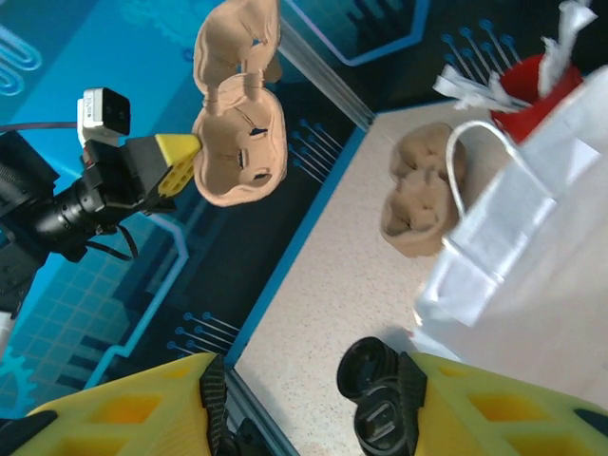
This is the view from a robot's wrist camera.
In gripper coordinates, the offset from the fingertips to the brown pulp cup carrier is 7 cm to the left, 0 cm up and 31 cm forward.
